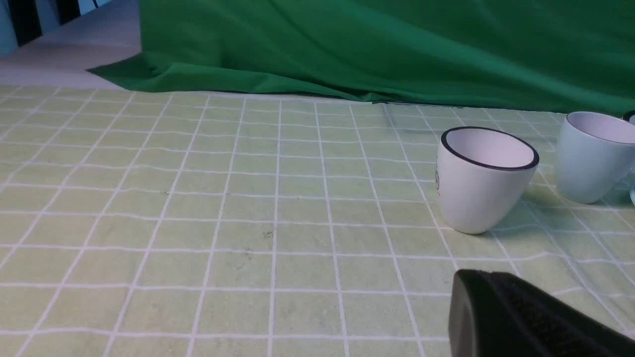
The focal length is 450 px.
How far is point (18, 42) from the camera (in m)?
0.810
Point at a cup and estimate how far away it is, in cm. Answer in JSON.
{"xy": [590, 156], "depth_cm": 41.5}
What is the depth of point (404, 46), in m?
0.610
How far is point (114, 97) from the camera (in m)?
0.569
